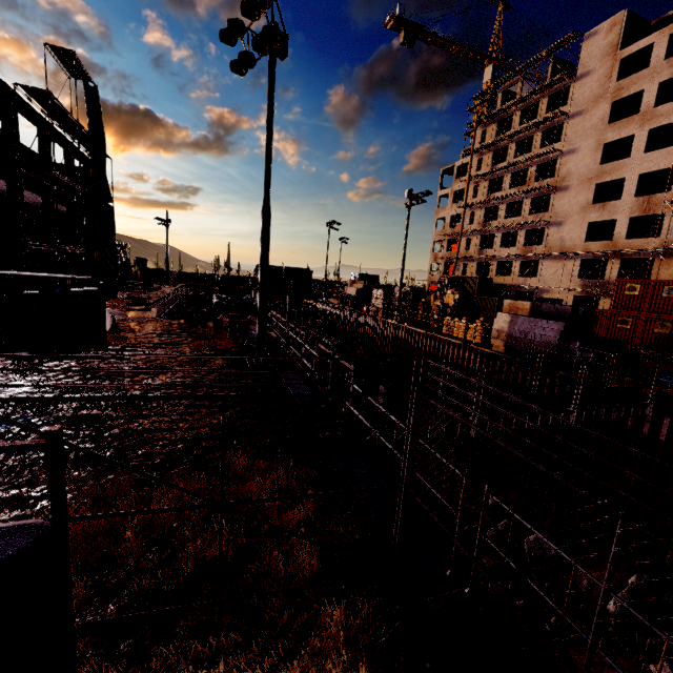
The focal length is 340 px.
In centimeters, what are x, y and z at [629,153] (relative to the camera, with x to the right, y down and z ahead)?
(3294, -2064, 3784)

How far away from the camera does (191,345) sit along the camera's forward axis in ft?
49.9

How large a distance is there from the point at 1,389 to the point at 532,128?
184ft

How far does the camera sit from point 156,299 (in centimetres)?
3372

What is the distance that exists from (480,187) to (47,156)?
5221cm

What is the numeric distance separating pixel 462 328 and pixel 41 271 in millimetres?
35086

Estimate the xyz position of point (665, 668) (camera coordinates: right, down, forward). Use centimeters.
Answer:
(808, 816, 827)

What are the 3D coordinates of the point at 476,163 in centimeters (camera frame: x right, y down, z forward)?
(2205, -2716, 5284)

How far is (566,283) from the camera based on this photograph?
39.3 m

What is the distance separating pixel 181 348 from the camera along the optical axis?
14.7 meters

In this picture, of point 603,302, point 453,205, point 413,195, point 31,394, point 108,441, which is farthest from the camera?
point 453,205

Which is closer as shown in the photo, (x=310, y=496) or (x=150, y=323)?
(x=310, y=496)

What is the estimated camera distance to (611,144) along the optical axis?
120ft

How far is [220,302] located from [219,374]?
7300mm

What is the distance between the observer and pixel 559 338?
643 inches

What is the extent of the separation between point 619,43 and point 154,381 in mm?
52736

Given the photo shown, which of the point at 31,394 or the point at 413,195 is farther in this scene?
the point at 413,195

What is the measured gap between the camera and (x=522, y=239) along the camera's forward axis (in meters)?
44.9

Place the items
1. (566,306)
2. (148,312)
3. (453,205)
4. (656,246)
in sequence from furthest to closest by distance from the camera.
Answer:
(453,205), (656,246), (148,312), (566,306)

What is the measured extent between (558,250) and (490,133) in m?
22.9

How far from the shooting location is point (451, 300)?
1029 inches

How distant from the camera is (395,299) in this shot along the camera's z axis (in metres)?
66.1

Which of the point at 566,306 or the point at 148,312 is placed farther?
the point at 148,312
